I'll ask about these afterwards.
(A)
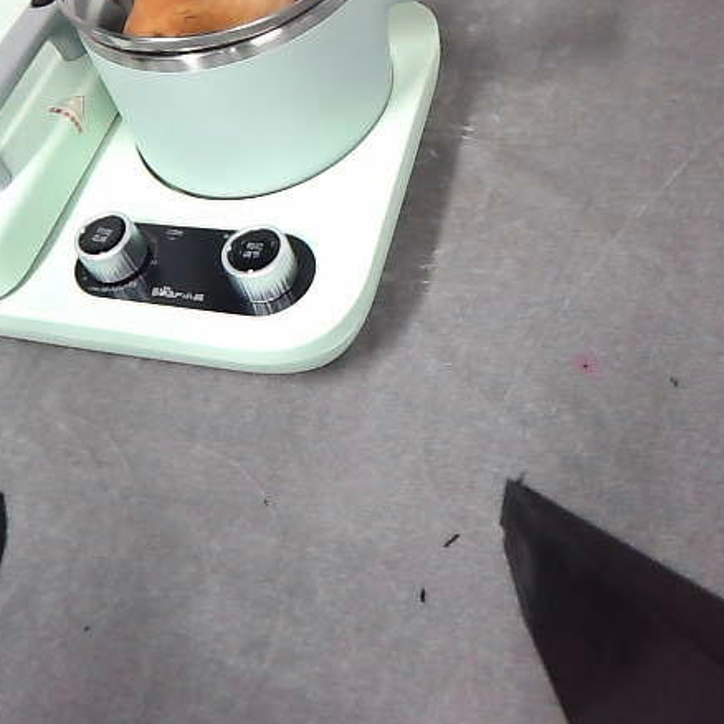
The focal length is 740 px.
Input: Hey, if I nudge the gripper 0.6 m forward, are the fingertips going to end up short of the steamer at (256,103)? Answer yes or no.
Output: no
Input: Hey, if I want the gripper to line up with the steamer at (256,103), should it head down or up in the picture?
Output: up
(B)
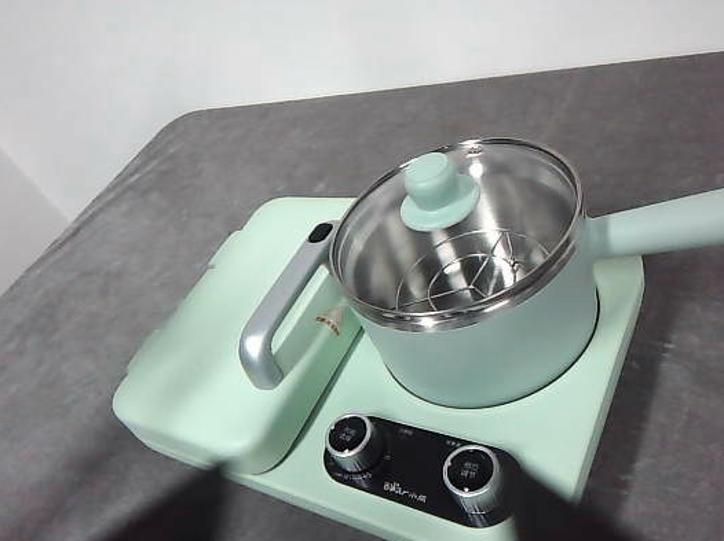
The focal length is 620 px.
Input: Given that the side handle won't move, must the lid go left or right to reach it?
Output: left
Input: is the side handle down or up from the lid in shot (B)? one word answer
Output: down
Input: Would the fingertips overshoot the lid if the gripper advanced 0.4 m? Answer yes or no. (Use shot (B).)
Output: yes
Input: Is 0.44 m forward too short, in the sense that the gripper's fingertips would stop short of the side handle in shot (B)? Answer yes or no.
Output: no
